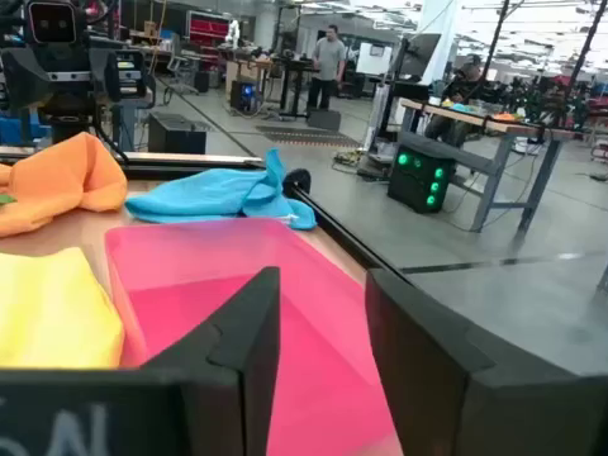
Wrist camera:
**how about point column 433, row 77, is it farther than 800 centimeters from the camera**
Nope

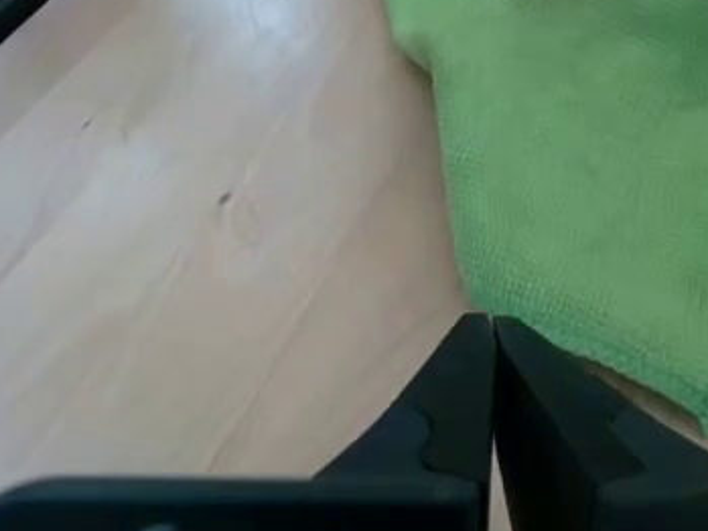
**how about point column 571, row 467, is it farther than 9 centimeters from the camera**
Nope

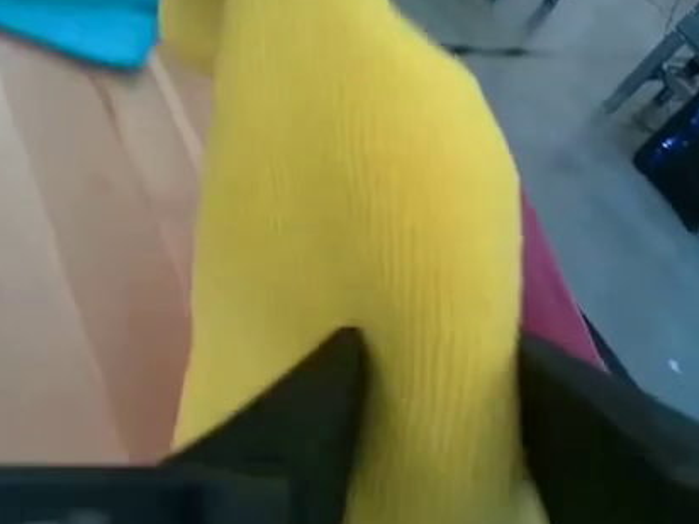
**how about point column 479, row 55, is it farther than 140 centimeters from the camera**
Yep

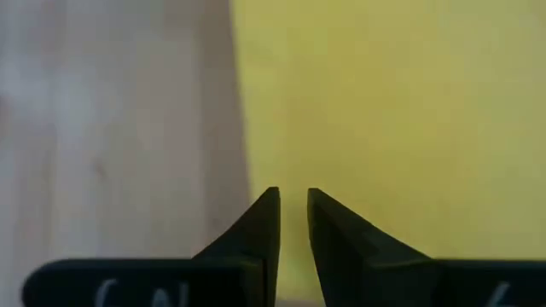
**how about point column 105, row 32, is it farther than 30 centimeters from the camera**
Nope

